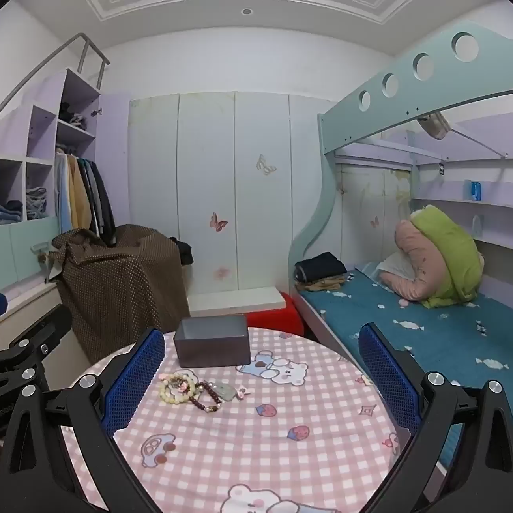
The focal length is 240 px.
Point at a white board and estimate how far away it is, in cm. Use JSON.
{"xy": [262, 116], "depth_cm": 154.8}
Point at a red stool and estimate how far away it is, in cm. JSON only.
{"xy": [286, 319], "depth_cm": 152.4}
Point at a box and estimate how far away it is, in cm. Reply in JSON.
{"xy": [205, 341], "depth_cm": 42.9}
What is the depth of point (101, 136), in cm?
129.0
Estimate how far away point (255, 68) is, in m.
1.455
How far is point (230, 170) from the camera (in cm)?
160.8
